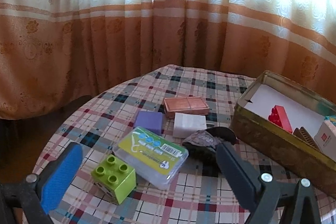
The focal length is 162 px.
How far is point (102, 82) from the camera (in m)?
1.090
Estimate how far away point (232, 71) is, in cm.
50.3
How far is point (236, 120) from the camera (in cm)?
21.1
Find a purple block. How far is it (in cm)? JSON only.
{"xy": [149, 121], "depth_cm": 22.9}
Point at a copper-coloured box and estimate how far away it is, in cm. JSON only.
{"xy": [186, 105], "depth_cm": 26.2}
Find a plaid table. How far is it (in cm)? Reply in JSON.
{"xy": [180, 221], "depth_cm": 12.5}
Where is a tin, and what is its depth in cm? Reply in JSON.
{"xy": [283, 149], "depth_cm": 15.3}
